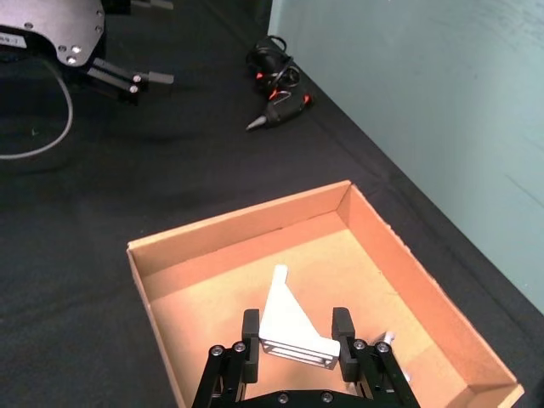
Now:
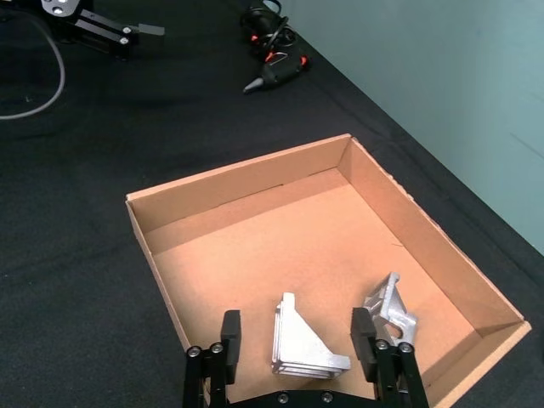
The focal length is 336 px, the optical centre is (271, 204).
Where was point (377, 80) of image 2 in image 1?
[377, 112]
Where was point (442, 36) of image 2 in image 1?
[441, 76]
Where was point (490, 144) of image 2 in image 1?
[485, 182]
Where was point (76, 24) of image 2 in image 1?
[89, 72]
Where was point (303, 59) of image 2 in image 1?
[306, 98]
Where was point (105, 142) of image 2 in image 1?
[108, 179]
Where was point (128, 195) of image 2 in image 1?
[130, 243]
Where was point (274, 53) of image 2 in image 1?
[277, 92]
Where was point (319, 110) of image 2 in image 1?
[320, 149]
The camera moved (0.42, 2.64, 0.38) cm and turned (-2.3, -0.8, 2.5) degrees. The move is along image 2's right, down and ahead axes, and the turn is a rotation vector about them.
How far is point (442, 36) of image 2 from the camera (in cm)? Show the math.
In image 1: (441, 76)
Lens distortion: small
Without the rotation = (441, 76) rotated by (2.3, 0.8, -2.5) degrees = (444, 52)
Disparity in y = 52 - 36 = 16 px
Pixels from centre = 52 - 204 = -152 px
Depth = (focal length * move down - pixels from centre * move ahead) / disparity = (336 * 2.64 - (-152) * 0.38) / 16 = (887.04 - (-57.76)) / 16 = 944.8 / 16 = 59.0 cm
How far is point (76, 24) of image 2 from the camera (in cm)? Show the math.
In image 1: (89, 72)
Lens distortion: small
Without the rotation = (89, 72) rotated by (2.3, 0.8, -2.5) degrees = (86, 65)
Disparity in y = 65 - 24 = 41 px
Pixels from centre = 65 - 204 = -139 px
Depth = (focal length * move down - pixels from centre * move ahead) / disparity = (336 * 2.64 - (-139) * 0.38) / 41 = (887.04 - (-52.82)) / 41 = 939.86 / 41 = 22.9 cm
